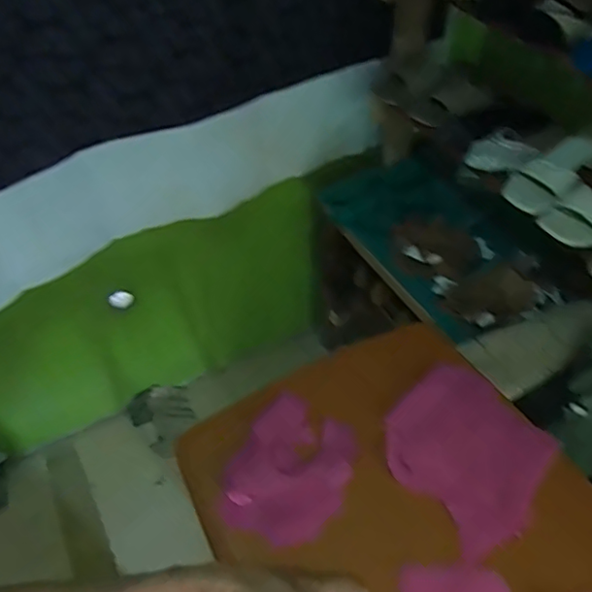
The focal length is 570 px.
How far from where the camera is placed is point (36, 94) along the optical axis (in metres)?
0.949

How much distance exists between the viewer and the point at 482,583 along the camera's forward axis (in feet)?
2.251

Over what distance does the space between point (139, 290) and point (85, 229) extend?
10.52 inches

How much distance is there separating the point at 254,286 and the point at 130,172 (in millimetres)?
535

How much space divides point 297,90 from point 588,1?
0.573 m

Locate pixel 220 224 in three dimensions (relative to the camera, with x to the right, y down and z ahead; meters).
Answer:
(-0.177, -0.167, 1.338)

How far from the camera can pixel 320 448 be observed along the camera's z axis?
0.800 meters

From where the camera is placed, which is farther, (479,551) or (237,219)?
(237,219)

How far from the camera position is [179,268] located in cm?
137.1

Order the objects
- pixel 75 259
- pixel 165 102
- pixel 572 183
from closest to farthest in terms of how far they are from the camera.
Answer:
pixel 572 183, pixel 165 102, pixel 75 259

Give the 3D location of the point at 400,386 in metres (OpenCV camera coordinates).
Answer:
(0.166, 0.144, 0.906)

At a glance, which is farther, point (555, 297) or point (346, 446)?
point (555, 297)

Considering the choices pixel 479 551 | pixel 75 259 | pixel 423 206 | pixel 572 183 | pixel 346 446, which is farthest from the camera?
pixel 423 206

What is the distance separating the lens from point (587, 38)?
29.04 inches

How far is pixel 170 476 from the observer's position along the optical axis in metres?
1.540

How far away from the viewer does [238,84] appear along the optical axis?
42.98 inches

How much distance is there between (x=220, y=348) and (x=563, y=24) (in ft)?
3.837

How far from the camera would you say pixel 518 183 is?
935 millimetres

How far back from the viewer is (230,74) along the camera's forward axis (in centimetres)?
106.6

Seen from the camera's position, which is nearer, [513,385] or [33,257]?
[513,385]

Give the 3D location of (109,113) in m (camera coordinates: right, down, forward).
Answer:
(-0.335, -0.328, 1.023)

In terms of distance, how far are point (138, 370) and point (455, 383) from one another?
3.197 feet

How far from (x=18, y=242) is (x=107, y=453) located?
0.734 m
